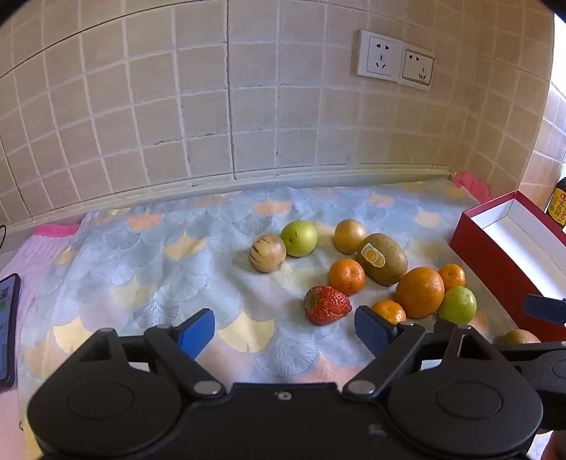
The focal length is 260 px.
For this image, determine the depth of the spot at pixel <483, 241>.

0.293 m

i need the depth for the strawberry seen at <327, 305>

0.244 m

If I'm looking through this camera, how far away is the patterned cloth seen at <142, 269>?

0.303 m

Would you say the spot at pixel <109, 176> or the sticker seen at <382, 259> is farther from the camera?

the spot at pixel <109, 176>

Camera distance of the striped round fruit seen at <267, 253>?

0.297 m

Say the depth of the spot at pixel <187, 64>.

0.293 m

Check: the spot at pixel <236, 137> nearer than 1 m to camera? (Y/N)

Y

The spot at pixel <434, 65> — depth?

0.356 m

